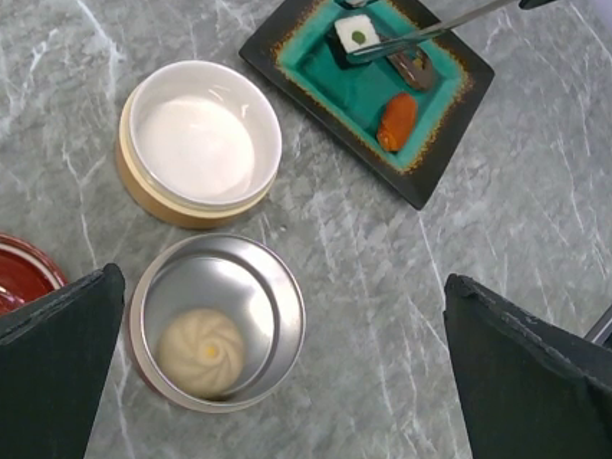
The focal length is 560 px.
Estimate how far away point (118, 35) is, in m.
0.445
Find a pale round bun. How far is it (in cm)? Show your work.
Position in the image: (201, 347)
Edge pixels: (172, 322), (232, 382)
Size in pixels = √((232 - 172)² + (382 - 322)²) = 85 px
Physical size ≈ 5.5 cm
Distance = focal length × physical size / size in pixels = 560 × 5.5 / 85 = 36.2 cm
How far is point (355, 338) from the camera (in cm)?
45.5
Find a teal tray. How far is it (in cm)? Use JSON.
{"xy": [288, 49], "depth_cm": 49.2}
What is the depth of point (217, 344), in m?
0.362
